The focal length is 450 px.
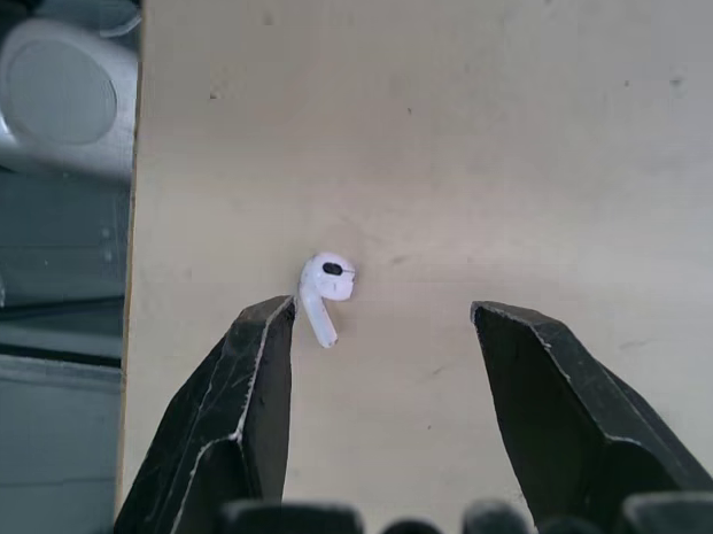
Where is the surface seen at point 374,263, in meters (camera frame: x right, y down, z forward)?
(0.006, -0.001, 0.142)

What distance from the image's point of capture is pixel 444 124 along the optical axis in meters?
0.138

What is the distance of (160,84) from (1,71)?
18.8 cm

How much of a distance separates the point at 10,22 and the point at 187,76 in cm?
20.0

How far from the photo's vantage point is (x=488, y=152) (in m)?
0.139

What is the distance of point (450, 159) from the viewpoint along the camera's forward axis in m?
0.139

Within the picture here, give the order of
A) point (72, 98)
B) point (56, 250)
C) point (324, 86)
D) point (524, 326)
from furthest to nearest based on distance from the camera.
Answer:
1. point (56, 250)
2. point (72, 98)
3. point (324, 86)
4. point (524, 326)

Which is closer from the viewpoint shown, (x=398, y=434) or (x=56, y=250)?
(x=398, y=434)

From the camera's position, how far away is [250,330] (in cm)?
7.7

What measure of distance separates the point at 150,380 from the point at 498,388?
0.108 meters

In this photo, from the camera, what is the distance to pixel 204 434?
61 mm

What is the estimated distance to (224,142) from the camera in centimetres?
13.5

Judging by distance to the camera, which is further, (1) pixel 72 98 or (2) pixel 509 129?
(1) pixel 72 98

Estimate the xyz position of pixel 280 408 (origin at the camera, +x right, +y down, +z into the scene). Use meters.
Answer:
(-0.013, 0.025, 0.080)

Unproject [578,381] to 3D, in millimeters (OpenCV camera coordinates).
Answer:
(33, 17, 66)

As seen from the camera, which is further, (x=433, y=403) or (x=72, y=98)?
(x=72, y=98)

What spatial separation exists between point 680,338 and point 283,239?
0.134 metres

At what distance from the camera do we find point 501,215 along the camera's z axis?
14.2 centimetres

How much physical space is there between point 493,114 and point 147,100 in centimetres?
10.4

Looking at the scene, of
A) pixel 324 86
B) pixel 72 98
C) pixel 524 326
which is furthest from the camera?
pixel 72 98

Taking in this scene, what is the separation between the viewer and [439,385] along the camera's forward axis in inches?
5.65

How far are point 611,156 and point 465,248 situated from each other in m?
0.055

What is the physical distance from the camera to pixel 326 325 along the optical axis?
0.142 m
